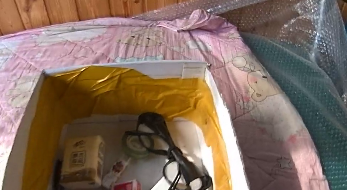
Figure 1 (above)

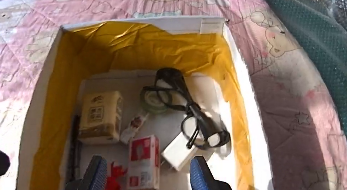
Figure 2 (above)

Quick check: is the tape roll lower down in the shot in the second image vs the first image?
no
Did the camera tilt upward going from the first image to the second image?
no
